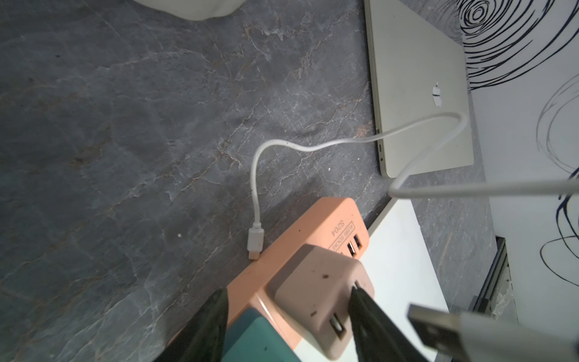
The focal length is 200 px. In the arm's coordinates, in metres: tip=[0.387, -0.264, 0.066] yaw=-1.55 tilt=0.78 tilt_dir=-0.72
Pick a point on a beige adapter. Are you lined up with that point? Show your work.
Beige adapter: at (313, 298)
Going straight down, the gripper lands at: (240, 263)
Offset right in the image ~ 0.012 m
Offset up in the image ~ -0.001 m
Image right, in the arm's axes = (cos(yaw), sin(yaw)) = (cos(-1.55), sin(-1.55)) = (0.021, -1.000)
Image up, in the arm's axes = (-sin(yaw), cos(yaw)) = (1.000, 0.021)
Move = offset right * image right + offset up * image up = 0.012 * (0.021, -1.000) + (-0.001) * (1.000, 0.021) = (-0.001, -0.012) m
New position = tip + move = (0.387, -0.264) + (-0.001, -0.012) = (0.386, -0.276) m
Distance to move = sqrt((-0.001)**2 + (-0.012)**2) = 0.012 m
Lined up (within 0.02 m)? 0.012 < 0.02, so yes
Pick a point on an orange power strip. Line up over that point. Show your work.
Orange power strip: at (325, 219)
Going straight down, the gripper lands at: (240, 263)
Offset right in the image ~ 0.056 m
Offset up in the image ~ 0.029 m
Image right, in the arm's axes = (cos(yaw), sin(yaw)) = (cos(-1.55), sin(-1.55)) = (0.021, -1.000)
Image up, in the arm's axes = (-sin(yaw), cos(yaw)) = (1.000, 0.021)
Move = offset right * image right + offset up * image up = 0.056 * (0.021, -1.000) + 0.029 * (1.000, 0.021) = (0.030, -0.055) m
New position = tip + move = (0.387, -0.264) + (0.030, -0.055) = (0.417, -0.319) m
Distance to move = sqrt(0.030**2 + (-0.055)**2) = 0.063 m
Already lined up (within 0.02 m)? 0.063 >= 0.02, so no
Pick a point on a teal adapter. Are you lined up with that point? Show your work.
Teal adapter: at (254, 338)
Going straight down, the gripper lands at: (240, 263)
Offset right in the image ~ -0.012 m (measured in the arm's xy plane; from this camera angle, the point appears right of the landing spot)
Offset up in the image ~ -0.019 m
Image right, in the arm's axes = (cos(yaw), sin(yaw)) = (cos(-1.55), sin(-1.55)) = (0.021, -1.000)
Image up, in the arm's axes = (-sin(yaw), cos(yaw)) = (1.000, 0.021)
Move = offset right * image right + offset up * image up = -0.012 * (0.021, -1.000) + (-0.019) * (1.000, 0.021) = (-0.019, 0.012) m
New position = tip + move = (0.387, -0.264) + (-0.019, 0.012) = (0.368, -0.252) m
Distance to move = sqrt((-0.019)**2 + 0.012**2) = 0.022 m
Lined up (within 0.02 m)? 0.022 >= 0.02, so no
